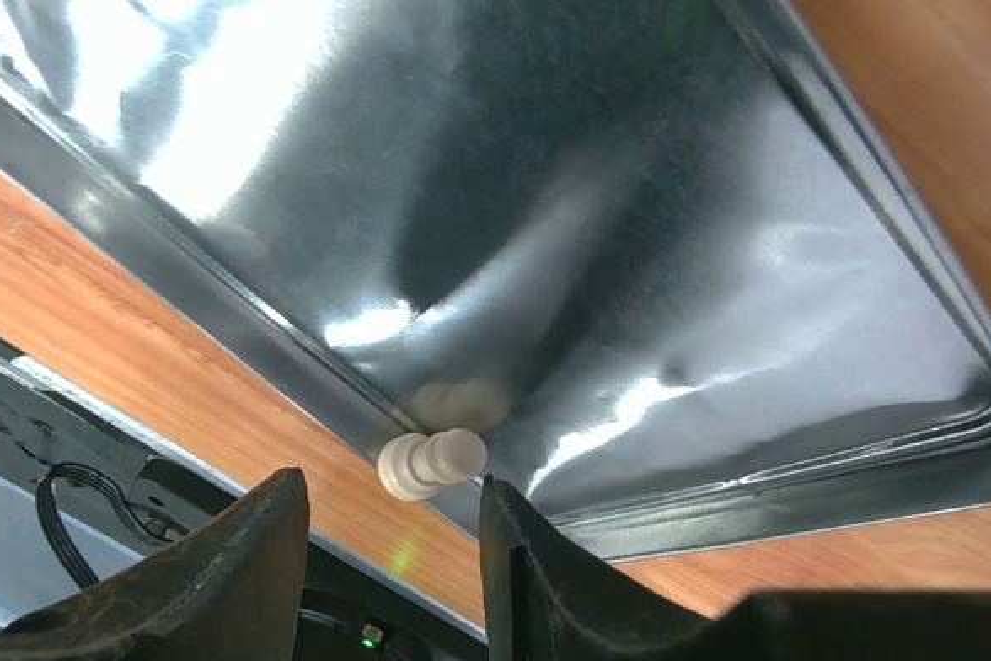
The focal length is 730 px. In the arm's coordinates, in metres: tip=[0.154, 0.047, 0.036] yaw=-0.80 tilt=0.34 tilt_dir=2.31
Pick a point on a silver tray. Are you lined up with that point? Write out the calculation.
Silver tray: pixel (538, 220)
Where the gripper would land: (431, 399)
Offset right in the image ≈ 0.020 m
Offset up in the image ≈ 0.055 m
Image right, in the arm's axes = (cos(yaw), sin(yaw)) = (cos(-0.80), sin(-0.80)) = (0.697, -0.717)
Image up, in the arm's axes = (-sin(yaw), cos(yaw)) = (0.717, 0.697)
Move = offset right × image right + offset up × image up = 0.020 × (0.697, -0.717) + 0.055 × (0.717, 0.697) = (0.053, 0.024) m
Goal = tip + move = (0.154, 0.047) + (0.053, 0.024) = (0.207, 0.071) m
Distance to move = √(0.053² + 0.024²) = 0.058 m
Lined up (within 0.02 m)? 0.058 ≥ 0.02, so no
